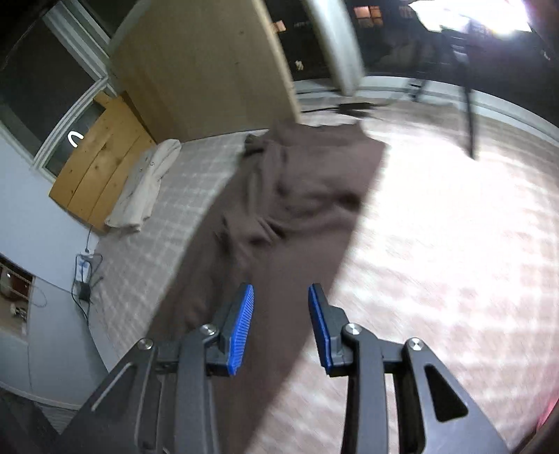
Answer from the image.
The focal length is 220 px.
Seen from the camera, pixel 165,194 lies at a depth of 44.2 centimetres.
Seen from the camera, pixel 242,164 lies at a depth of 34.0 centimetres.
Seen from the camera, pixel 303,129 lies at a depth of 32.4 centimetres.
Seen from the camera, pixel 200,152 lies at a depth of 46.4 centimetres.
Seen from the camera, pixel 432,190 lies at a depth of 20.5 centimetres.
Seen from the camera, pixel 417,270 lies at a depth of 17.8 centimetres.
